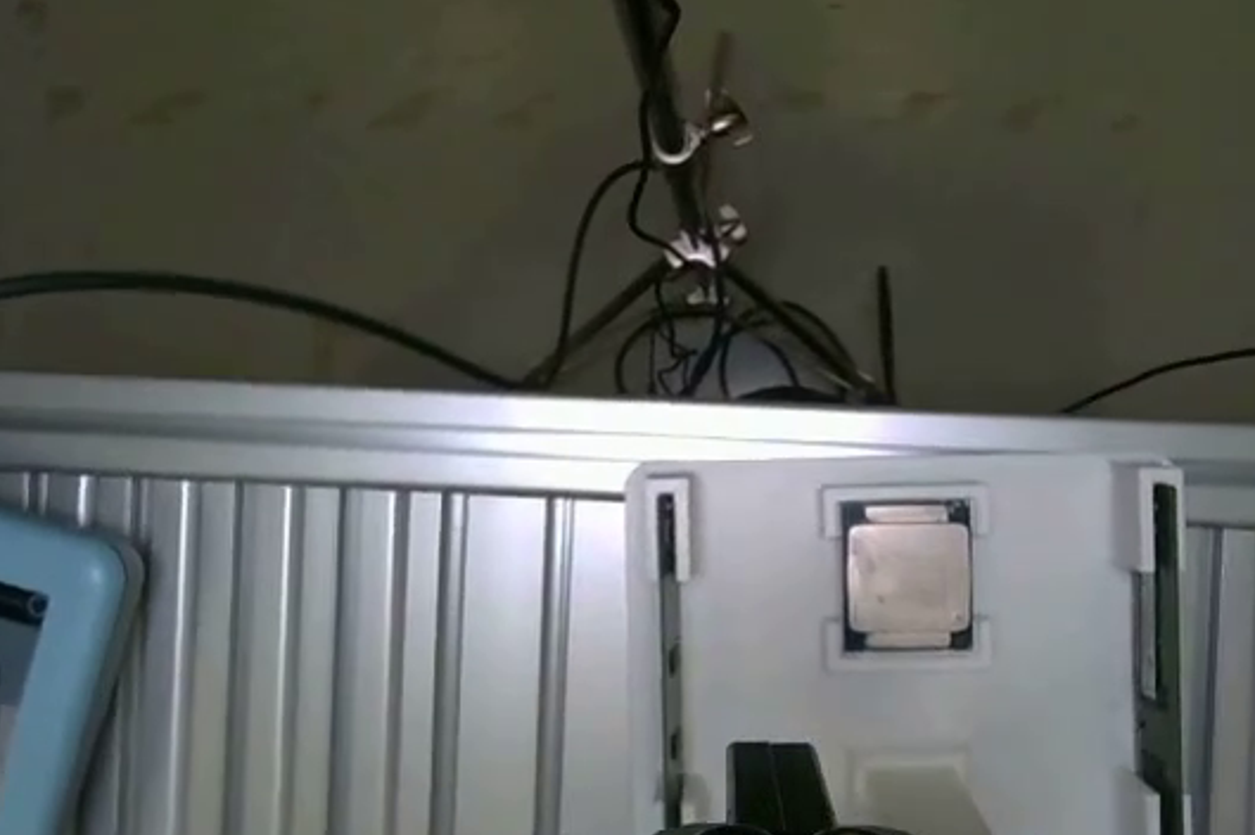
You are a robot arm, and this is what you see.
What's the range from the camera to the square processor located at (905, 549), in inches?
12.7 in
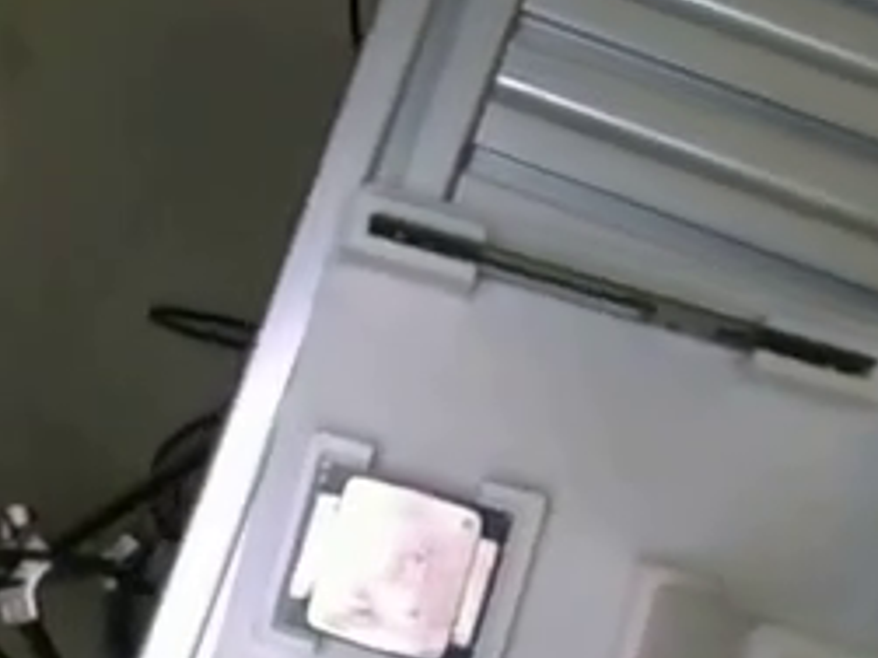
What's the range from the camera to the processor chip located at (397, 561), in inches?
14.2 in
